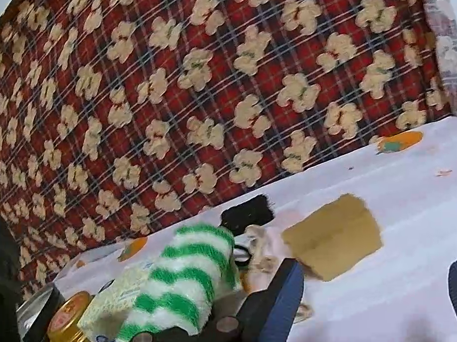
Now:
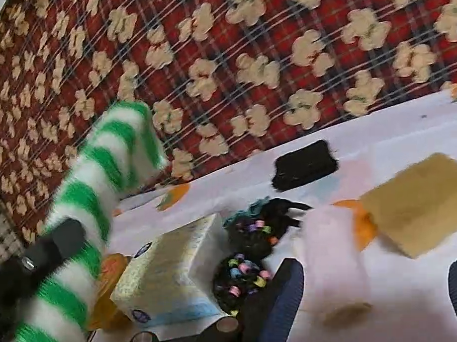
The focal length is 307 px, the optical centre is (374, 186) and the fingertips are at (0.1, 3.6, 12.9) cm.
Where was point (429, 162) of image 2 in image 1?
[339, 201]
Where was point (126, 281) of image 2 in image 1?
[92, 311]
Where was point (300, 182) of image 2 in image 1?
[241, 230]
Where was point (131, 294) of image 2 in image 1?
[96, 320]
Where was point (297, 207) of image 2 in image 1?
[238, 248]
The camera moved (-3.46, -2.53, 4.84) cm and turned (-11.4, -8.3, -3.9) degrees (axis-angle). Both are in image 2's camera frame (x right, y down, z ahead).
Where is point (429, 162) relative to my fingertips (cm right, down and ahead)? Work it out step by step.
Same point in image 1: (339, 201)
Lens distortion: small
Corrected for the turn = (339, 201) rotated by (11.4, 8.3, 3.9) degrees = (385, 139)
Disparity in x = 385 − 429 = -44 px
Pixels from centre = 385 − 374 = 11 px
Depth = (focal length × move right − pixels from centre × move ahead) / disparity = (307 × (-3.46) − 11 × 4.84) / (-44) = (-1062.22 − 53.24) / (-44) = -1115.46 / (-44) = 25.4 cm
Right of the camera = (x − centre x) × depth / focal length = (429 − 374) × 25.4 / 307 = 4.6 cm
Down from the camera = (y − centre y) × depth / focal length = (162 − 186) × 25.4 / 307 = -2.0 cm
Offset = (right, down, depth) − fingertips = (4.6, -2.0, 25.4) − (0.1, 3.6, 12.9) = (4.5, -5.6, 12.5) cm
If I closed now, would that point be between the fingertips? no
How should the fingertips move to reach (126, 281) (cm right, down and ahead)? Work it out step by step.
Same point in image 1: (92, 311)
Lens distortion: too large to triangulate
Estimated depth ≈ 21.6 cm
Right of the camera ≈ -24.4 cm
Down from the camera ≈ 9.3 cm
Offset = (right, down, depth) − fingertips = (-24.4, 9.3, 21.6) − (0.1, 3.6, 12.9) = (-24.5, 5.7, 8.7) cm
If I closed now, would that point be between the fingertips? no
